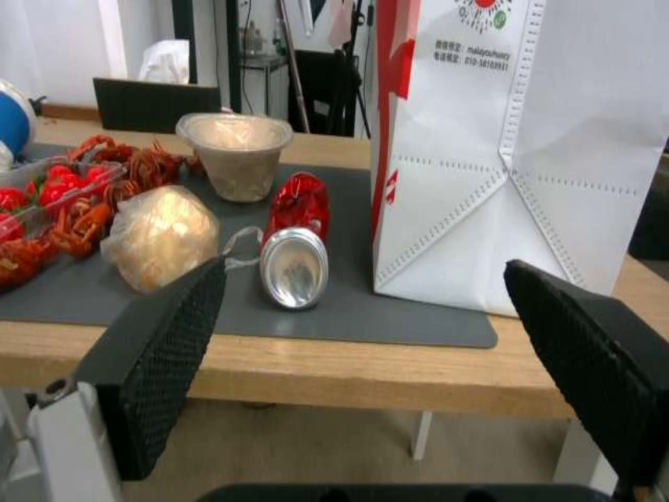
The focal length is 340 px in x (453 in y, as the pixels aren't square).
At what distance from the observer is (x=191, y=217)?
29.9 centimetres

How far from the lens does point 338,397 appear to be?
0.242 metres

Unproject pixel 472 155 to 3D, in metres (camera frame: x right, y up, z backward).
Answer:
(0.109, 0.056, -0.270)

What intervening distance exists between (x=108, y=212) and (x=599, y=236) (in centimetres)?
45.3

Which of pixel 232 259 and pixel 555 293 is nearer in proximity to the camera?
pixel 555 293

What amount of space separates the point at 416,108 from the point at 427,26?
1.70 inches

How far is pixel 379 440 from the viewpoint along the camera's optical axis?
3.829 ft

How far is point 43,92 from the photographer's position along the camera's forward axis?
2.661 feet

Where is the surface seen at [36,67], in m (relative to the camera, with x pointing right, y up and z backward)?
(-0.713, 0.323, -0.798)

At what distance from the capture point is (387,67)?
11.52 inches

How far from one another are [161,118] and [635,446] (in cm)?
83.6

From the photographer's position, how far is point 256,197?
46.1 cm

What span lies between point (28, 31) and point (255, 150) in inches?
30.46

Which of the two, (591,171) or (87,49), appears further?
(87,49)

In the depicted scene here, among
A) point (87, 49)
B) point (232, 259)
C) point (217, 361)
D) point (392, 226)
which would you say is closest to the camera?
point (217, 361)

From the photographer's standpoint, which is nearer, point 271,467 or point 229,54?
point 271,467

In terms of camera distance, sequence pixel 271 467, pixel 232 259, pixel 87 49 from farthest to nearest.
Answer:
pixel 271 467
pixel 87 49
pixel 232 259

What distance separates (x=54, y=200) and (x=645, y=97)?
0.537 m

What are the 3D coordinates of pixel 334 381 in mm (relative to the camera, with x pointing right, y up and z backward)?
(-1, -69, -238)

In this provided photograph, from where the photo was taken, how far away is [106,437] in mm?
68

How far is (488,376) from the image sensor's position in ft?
0.816

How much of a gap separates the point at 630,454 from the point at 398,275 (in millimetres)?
231

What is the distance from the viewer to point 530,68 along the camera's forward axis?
24.8cm
